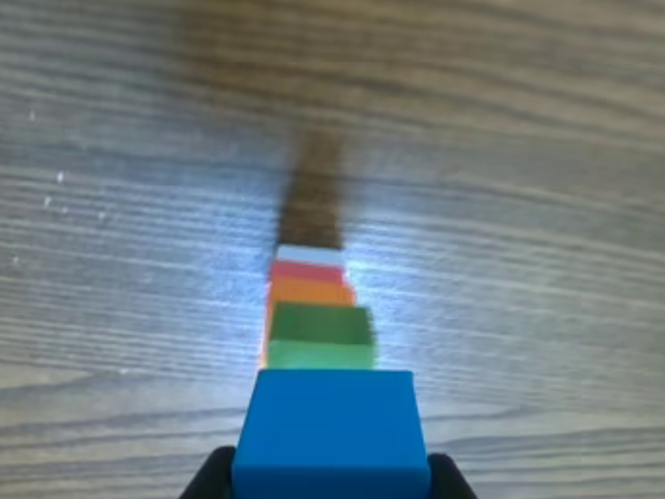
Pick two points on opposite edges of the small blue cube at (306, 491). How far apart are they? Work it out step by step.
True span: about 2.5 cm
Edges: (232, 491), (428, 491)
Span in the image = 428 - 232 = 196 px
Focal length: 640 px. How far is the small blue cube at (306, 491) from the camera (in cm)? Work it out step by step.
Distance = focal length * true span / span in the image = 640 * 2.5 / 196 = 8.2 cm
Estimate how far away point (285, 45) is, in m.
0.220
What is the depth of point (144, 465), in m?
0.273
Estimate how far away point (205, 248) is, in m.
0.243
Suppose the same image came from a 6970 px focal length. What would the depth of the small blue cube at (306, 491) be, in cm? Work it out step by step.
Distance = focal length * true span / span in the image = 6970 * 2.5 / 196 = 88.9 cm
